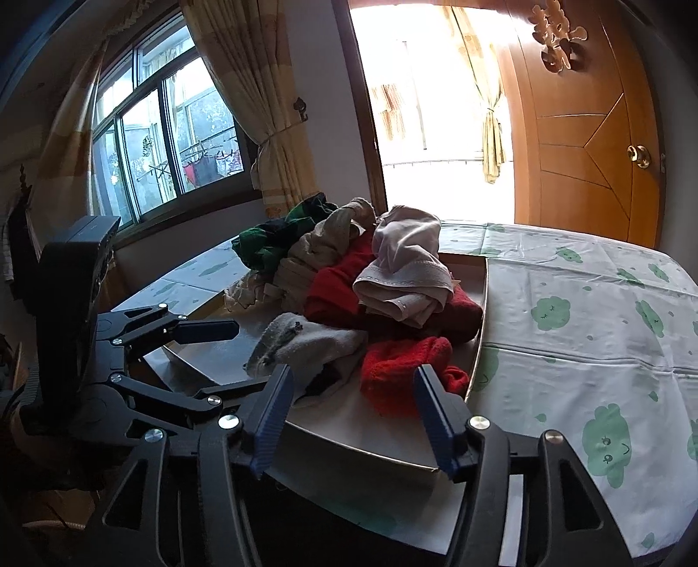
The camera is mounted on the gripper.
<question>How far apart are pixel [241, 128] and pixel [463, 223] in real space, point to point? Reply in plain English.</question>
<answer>They're about 104.2 centimetres apart.</answer>
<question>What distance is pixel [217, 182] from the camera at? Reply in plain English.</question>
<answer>Pixel [217, 182] sits about 116.1 centimetres away.</answer>
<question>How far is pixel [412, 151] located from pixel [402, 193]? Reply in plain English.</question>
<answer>Approximately 44.7 centimetres.</answer>
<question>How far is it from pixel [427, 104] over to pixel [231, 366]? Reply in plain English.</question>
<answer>It comes to 267.8 centimetres.</answer>
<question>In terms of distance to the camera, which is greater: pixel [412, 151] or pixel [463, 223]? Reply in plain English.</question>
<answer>Pixel [412, 151] is farther.</answer>
